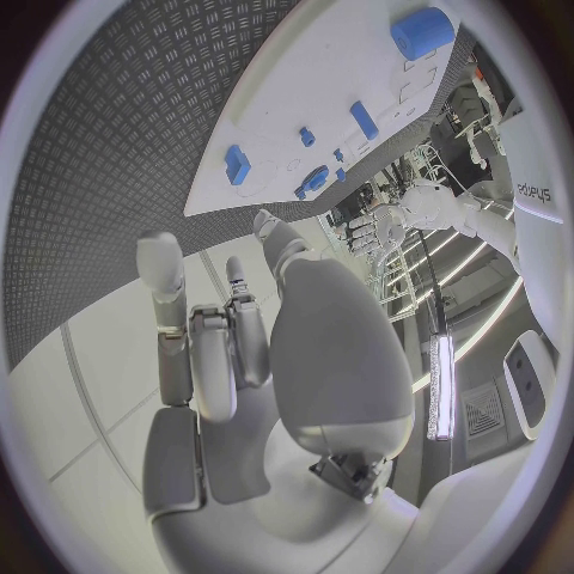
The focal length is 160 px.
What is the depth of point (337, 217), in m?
2.127
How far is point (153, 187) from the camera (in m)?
0.113
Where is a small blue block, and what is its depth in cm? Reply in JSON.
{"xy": [238, 164], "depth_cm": 12.7}
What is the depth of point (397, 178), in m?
0.690
